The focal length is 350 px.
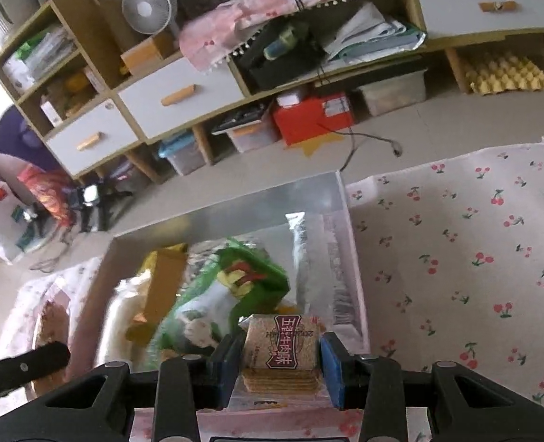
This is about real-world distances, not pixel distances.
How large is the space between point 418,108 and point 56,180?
1.405 m

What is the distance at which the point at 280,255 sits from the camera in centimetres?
31.1

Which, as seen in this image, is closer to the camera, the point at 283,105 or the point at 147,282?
the point at 147,282

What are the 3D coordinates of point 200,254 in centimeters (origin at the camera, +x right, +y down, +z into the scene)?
(-6.2, 2.9, 30.1)

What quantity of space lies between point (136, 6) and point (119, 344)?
3.488 feet

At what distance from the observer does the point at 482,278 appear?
0.711 ft

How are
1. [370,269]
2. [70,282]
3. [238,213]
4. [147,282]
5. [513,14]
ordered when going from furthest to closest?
[513,14], [70,282], [238,213], [147,282], [370,269]

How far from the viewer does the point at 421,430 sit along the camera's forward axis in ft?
0.538

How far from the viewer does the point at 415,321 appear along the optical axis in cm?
21.7

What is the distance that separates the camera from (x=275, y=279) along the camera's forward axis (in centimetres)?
21.1

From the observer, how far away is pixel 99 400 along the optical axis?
0.213 ft

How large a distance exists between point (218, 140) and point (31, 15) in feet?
2.851

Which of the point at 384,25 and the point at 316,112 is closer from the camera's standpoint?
the point at 384,25

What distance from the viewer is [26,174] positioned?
1.269 metres

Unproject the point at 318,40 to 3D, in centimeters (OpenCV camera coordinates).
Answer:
(13.1, -53.2, 93.9)

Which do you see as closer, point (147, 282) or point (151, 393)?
point (151, 393)

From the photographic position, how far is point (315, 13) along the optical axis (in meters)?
0.919

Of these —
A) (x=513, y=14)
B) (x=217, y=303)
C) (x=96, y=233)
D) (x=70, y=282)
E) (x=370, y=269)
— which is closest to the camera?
(x=217, y=303)

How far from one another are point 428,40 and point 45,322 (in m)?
1.022

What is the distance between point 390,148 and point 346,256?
2.347 ft

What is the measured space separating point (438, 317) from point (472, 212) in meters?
0.103

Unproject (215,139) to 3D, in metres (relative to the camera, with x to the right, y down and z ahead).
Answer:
(-0.197, -0.285, 1.210)

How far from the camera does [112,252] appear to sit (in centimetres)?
35.1
